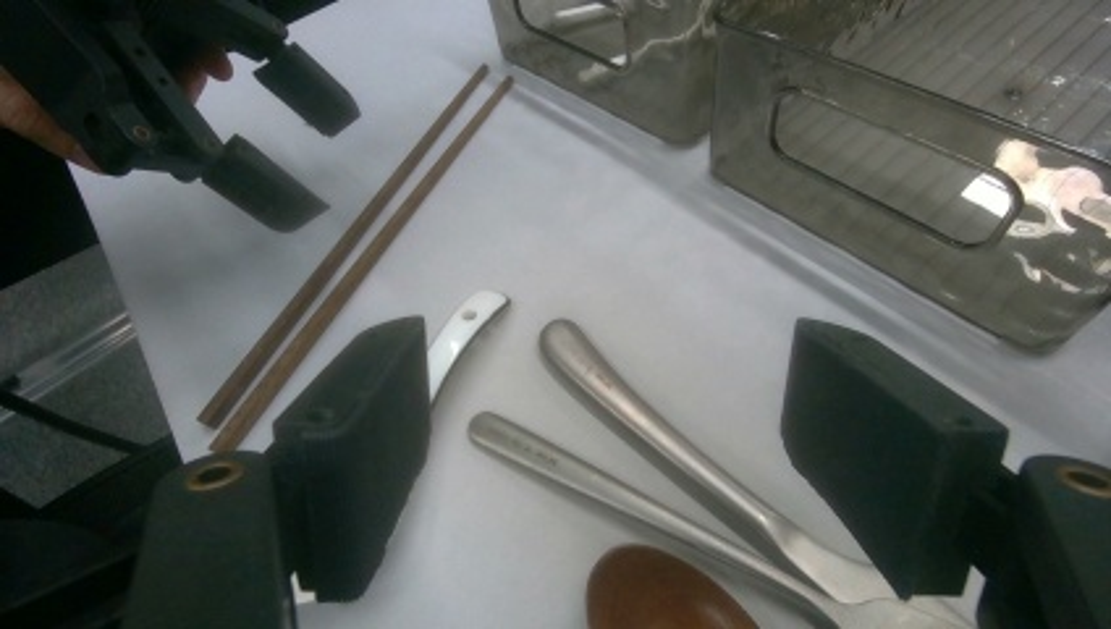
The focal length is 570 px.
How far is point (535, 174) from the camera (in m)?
0.287
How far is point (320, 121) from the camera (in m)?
0.275
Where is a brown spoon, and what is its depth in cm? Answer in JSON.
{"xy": [651, 593], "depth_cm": 15.3}
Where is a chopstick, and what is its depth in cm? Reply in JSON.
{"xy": [255, 402], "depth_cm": 23.0}
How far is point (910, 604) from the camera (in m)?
0.154
